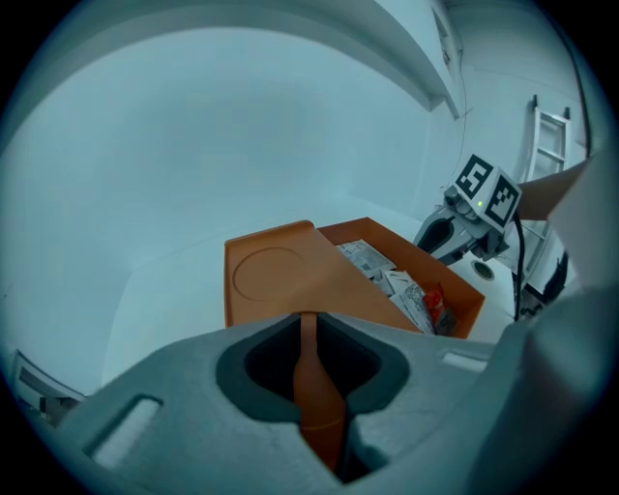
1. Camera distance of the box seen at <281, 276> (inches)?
5.8 in
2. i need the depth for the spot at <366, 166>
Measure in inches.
22.7 in
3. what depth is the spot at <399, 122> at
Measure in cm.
55.3 cm
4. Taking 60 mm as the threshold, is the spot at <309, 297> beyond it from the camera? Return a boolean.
true
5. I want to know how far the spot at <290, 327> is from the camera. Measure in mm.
85 mm
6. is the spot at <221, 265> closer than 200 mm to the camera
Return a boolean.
false
